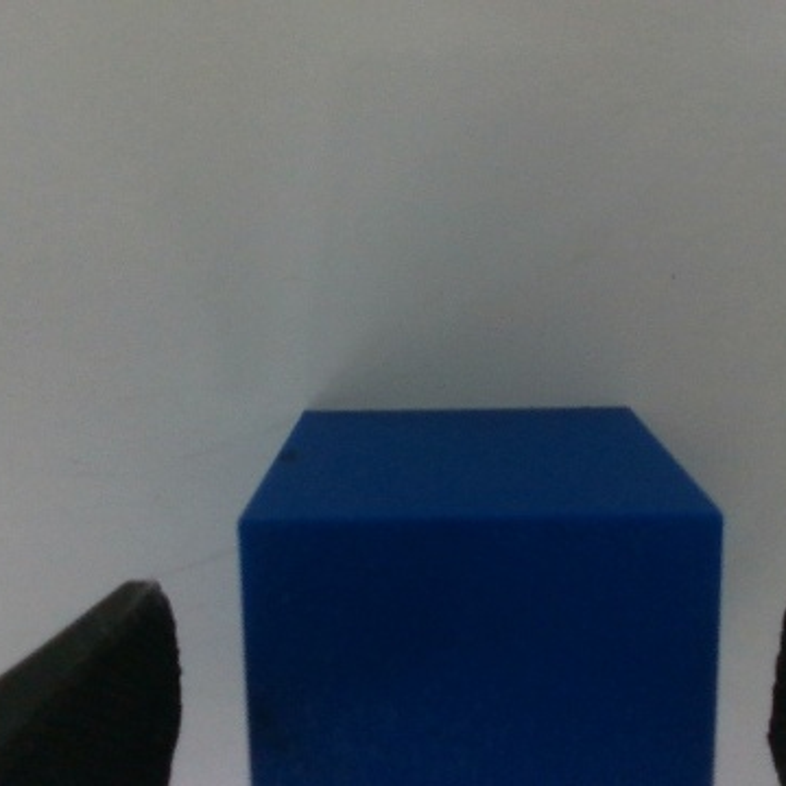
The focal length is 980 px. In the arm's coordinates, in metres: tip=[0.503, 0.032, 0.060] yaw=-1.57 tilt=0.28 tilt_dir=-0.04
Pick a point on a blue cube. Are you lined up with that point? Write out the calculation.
Blue cube: pixel (481, 612)
Where the gripper would land: (472, 664)
Gap right in the picture ≈ 0.001 m
Gap up in the picture ≈ 0.010 m
Picture right, in the arm's axes = (cos(yaw), sin(yaw)) = (cos(-1.57), sin(-1.57)) = (0.001, -1.000)
Picture up, in the arm's axes = (-sin(yaw), cos(yaw)) = (1.000, 0.001)
Move = gap right · picture right + gap up · picture up = 0.001 · (0.001, -1.000) + 0.010 · (1.000, 0.001) = (0.010, -0.001) m
New position = tip + move = (0.503, 0.032) + (0.010, -0.001) = (0.513, 0.031) m
Length of the move = √(0.010² + (-0.001)²) = 0.010 m
Lined up (within 0.02 m)? 0.010 < 0.02, so yes
